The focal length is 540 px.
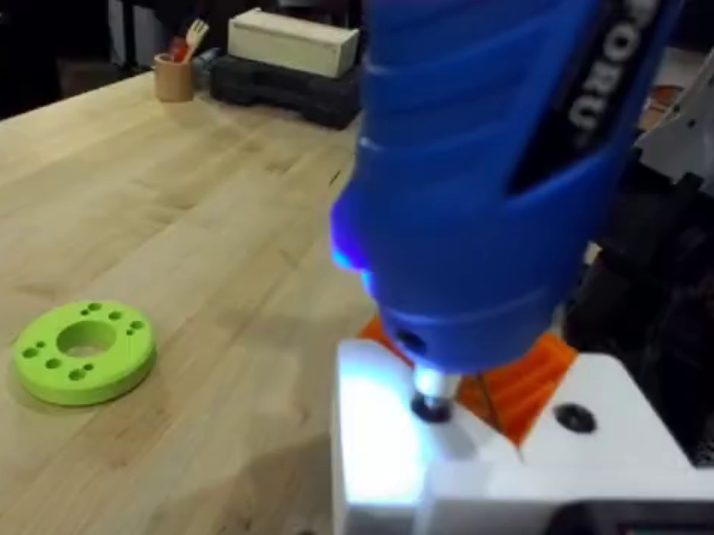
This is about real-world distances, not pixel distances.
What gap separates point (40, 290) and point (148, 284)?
77mm

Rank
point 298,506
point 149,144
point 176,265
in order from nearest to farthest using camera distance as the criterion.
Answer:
point 298,506, point 176,265, point 149,144

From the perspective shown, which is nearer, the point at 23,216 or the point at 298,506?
the point at 298,506

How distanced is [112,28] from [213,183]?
332.4 centimetres

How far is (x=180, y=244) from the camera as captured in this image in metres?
0.468

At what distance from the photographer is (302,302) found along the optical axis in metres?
0.434

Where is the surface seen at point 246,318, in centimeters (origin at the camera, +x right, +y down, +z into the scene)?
(-8.5, 3.9, 40.7)

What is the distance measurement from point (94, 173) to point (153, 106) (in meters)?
0.221

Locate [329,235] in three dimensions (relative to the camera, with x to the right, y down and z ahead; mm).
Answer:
(-27, -31, 526)

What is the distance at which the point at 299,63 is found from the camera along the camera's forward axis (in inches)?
30.26

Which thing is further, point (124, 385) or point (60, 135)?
point (60, 135)

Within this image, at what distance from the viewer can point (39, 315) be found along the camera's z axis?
0.365 m

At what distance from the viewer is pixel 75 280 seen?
15.92 inches

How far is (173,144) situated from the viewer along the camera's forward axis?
2.075ft

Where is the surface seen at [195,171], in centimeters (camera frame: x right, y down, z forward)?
(-17.9, -10.6, 58.8)

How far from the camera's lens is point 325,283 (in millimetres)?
461

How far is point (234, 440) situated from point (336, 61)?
0.589 metres

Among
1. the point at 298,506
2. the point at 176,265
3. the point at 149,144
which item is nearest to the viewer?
the point at 298,506

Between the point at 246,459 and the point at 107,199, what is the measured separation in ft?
1.042

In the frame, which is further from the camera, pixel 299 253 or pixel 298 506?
pixel 299 253

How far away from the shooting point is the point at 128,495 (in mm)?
279

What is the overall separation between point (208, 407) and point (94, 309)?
0.351 feet

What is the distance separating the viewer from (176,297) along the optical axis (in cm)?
41.0
